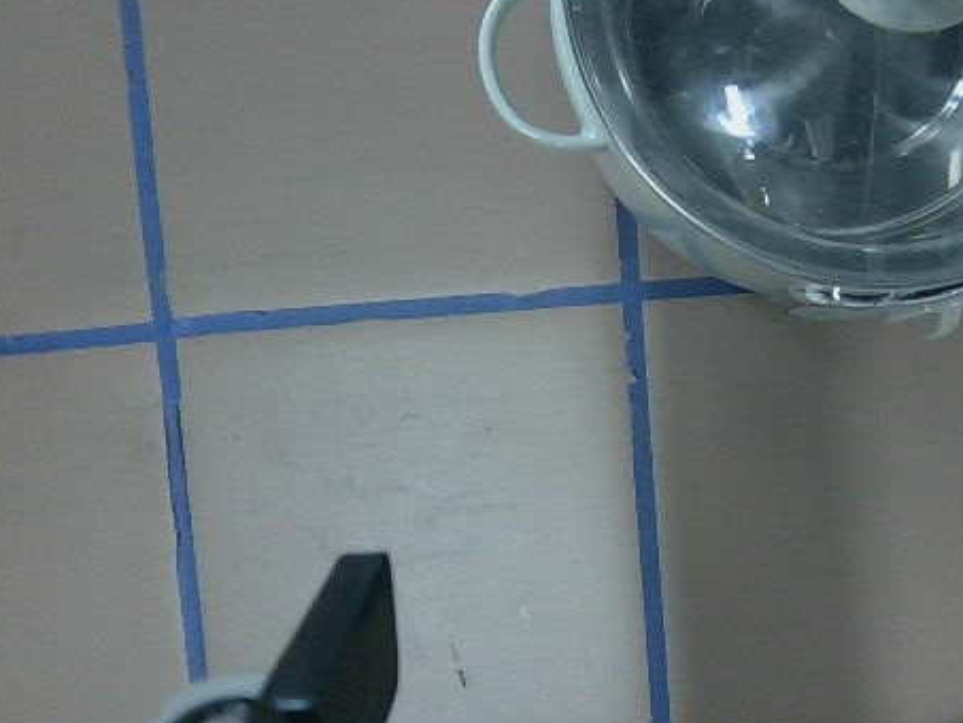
L/R offset from the gripper to the pot located at (868,64)	0.094 m right
jaw tips to the pot located at (868,64) forward along the approach axis	0.319 m
up-down alignment to the pot located at (868,64), tool frame	0.100 m up
